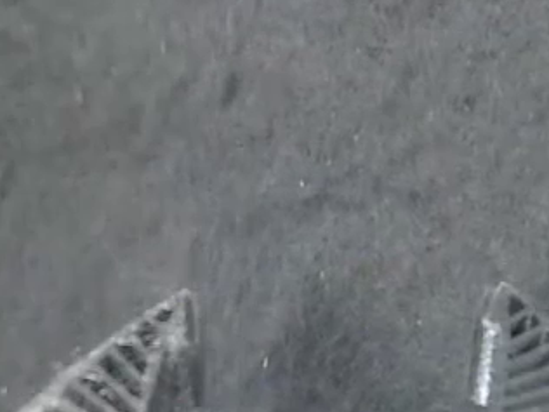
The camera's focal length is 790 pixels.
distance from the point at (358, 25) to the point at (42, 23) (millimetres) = 64
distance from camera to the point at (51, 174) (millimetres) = 154
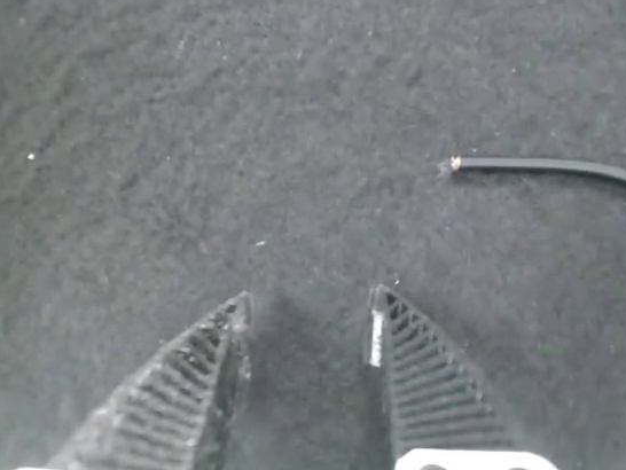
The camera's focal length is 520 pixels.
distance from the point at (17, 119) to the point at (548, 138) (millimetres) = 135
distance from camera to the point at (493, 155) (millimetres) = 138
